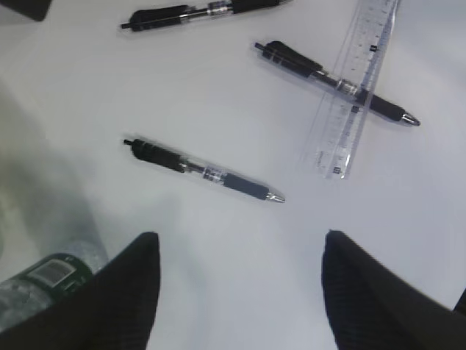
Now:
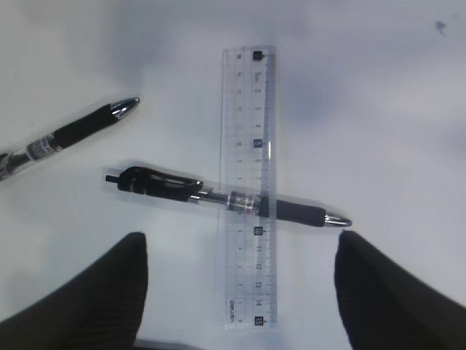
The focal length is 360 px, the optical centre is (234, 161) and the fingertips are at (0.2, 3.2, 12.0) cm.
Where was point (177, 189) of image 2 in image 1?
[305, 65]
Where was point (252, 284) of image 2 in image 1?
[339, 144]
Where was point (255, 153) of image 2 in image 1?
[369, 55]
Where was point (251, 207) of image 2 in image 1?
[353, 92]
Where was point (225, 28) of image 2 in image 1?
out of view
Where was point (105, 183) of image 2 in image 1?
[253, 48]
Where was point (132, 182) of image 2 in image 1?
[273, 52]
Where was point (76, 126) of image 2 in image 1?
out of view
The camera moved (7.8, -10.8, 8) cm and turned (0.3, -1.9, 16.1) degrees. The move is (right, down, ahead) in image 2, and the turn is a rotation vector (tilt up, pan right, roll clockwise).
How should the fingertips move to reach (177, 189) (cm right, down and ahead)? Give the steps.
Match in image 1: (305, 65)
Lens distortion: small
With the camera's turn undone = (305, 65) rotated by (-0.3, 1.9, -16.1) degrees = (288, 49)
Shift in y = 49 - 189 = -140 px
Pixels from centre = 49 - 161 = -112 px
Depth = (focal length * move down - pixels from centre * move ahead) / shift = (360 * (-10.8) - (-112) * 8) / (-140) = (-3888 - (-896)) / (-140) = -2992 / (-140) = 21.4 cm
Right of the camera = (x - centre x) * depth / focal length = (177 - 234) * 21.4 / 360 = -3.4 cm
Down from the camera = (y - centre y) * depth / focal length = (189 - 161) * 21.4 / 360 = 1.7 cm
Offset = (right, down, depth) - fingertips = (-3.4, 1.7, 21.4) - (0.2, 3.2, 12.0) = (-3.6, -1.5, 9.4) cm
Is that point where the fingertips would close? no
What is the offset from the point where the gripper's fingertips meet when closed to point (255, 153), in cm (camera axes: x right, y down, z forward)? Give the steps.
Match in image 1: (369, 55)
Lens distortion: small
With the camera's turn undone = (369, 55) rotated by (-0.3, 1.9, -16.1) degrees = (347, 21)
Shift in y = 21 - 153 = -132 px
Pixels from centre = 21 - 161 = -140 px
Depth = (focal length * move down - pixels from centre * move ahead) / shift = (360 * (-10.8) - (-140) * 8) / (-132) = (-3888 - (-1120)) / (-132) = -2768 / (-132) = 21.0 cm
Right of the camera = (x - centre x) * depth / focal length = (255 - 234) * 21.0 / 360 = 1.2 cm
Down from the camera = (y - centre y) * depth / focal length = (153 - 161) * 21.0 / 360 = -0.5 cm
Offset = (right, down, depth) - fingertips = (1.2, -0.5, 21.0) - (0.2, 3.2, 12.0) = (1.0, -3.7, 9.0) cm
Is that point where the fingertips would close? no
